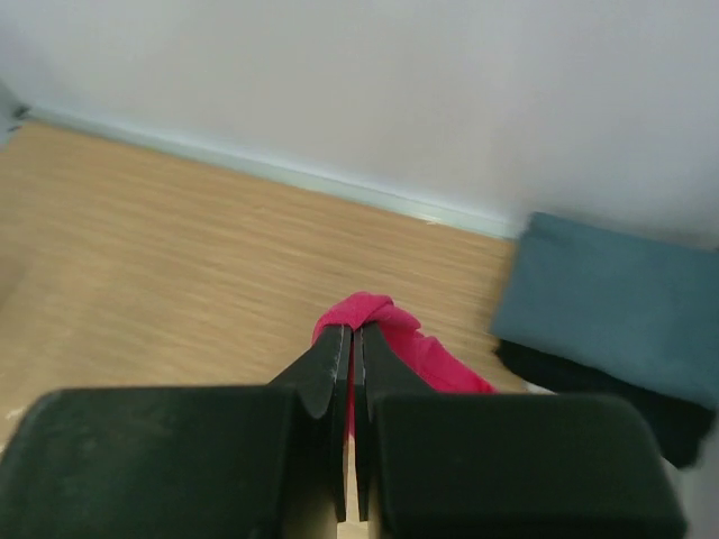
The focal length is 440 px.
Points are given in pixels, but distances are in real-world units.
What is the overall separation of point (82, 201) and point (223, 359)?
0.379 metres

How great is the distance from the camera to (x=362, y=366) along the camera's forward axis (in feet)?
0.312

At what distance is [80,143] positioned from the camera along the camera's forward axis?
30.17 inches

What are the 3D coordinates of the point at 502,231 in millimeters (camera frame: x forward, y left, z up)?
(628, -202, 53)

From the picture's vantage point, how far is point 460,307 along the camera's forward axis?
1.927 ft

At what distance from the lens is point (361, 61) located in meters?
0.474

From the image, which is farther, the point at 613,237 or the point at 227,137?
the point at 227,137

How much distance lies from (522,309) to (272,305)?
0.324m

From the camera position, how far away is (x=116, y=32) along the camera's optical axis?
1.858 ft

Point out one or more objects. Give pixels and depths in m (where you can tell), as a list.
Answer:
- black t-shirt (640, 410)
- slate-blue t-shirt (618, 292): 0.495 m

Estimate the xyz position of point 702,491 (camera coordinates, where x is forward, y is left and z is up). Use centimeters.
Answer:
(46.7, -36.5, -23.8)

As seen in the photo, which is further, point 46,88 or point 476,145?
point 46,88

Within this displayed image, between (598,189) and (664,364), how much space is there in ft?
0.678

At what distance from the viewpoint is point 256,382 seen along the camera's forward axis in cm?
56.1

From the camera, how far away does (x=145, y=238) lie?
2.195 feet

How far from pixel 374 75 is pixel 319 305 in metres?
0.298

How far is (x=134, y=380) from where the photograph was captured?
22.57 inches

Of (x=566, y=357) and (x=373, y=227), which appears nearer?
(x=566, y=357)
